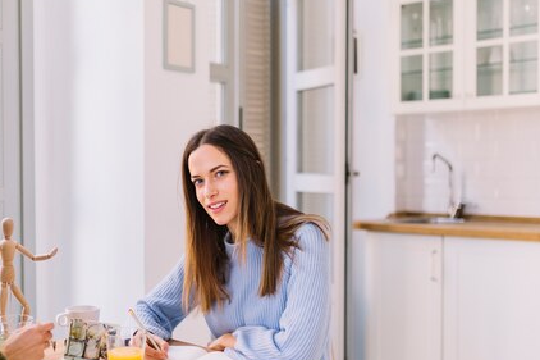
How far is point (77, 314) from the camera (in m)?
1.76
